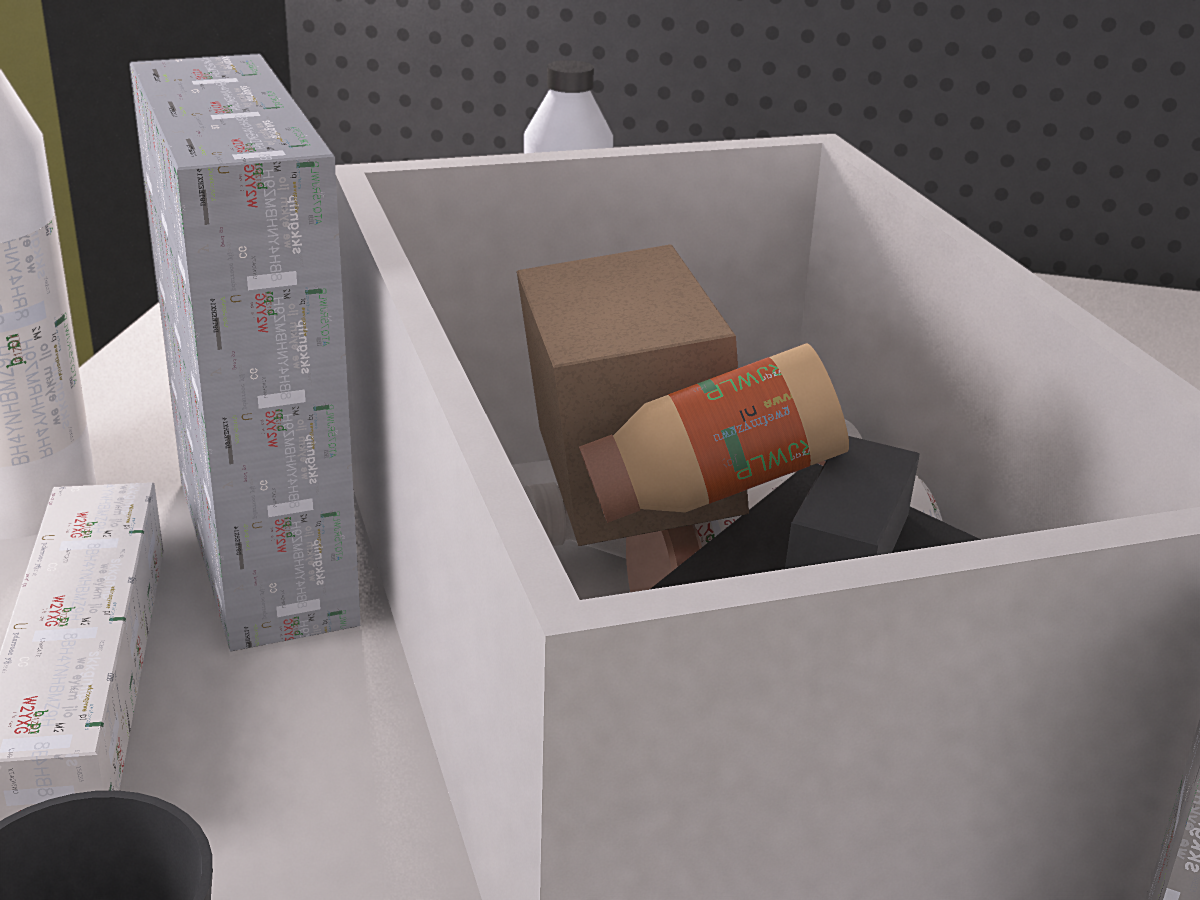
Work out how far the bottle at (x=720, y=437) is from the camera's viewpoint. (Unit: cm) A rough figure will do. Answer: 52 centimeters.
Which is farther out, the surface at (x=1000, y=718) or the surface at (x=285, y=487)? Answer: The surface at (x=285, y=487).
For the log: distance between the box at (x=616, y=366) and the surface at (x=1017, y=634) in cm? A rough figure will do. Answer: 19 centimeters.
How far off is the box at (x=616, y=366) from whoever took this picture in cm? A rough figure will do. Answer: 55 centimeters.
